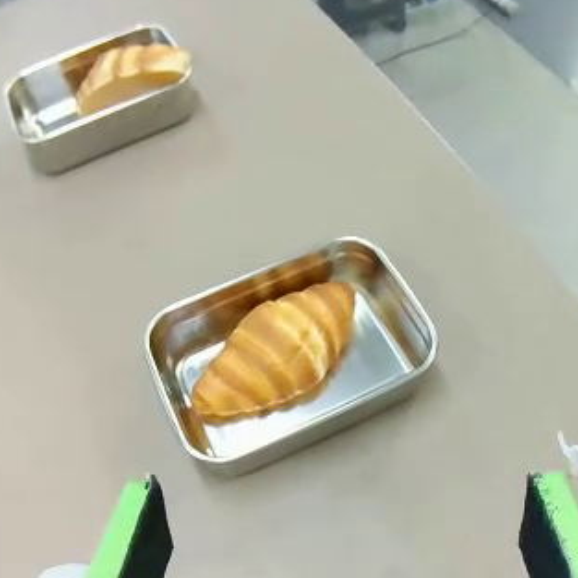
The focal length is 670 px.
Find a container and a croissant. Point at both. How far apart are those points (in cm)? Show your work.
Container: pixel (337, 410), depth ≈ 43.2 cm
Croissant: pixel (290, 340), depth ≈ 46.2 cm
Difference in the image plane ≈ 5.3 cm
Depth difference = 46.2 - 43.2 = 3.0 cm
Total distance = sqrt(difference in the image plane^2 + depth difference^2) = sqrt(5.3^2 + 3.0^2) = 6.1 cm
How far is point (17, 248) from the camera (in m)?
0.587
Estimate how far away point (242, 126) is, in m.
0.654
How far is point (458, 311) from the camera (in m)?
0.516
